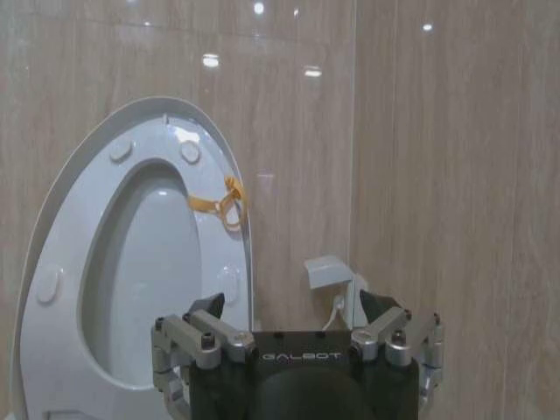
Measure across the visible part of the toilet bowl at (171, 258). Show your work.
Real span ≈ 38.5 cm
Endpoints: (26, 258), (250, 258)
Span in the image = 250 − 26 = 224 px
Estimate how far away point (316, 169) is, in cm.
85.5
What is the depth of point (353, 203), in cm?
83.5
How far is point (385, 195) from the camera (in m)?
0.619
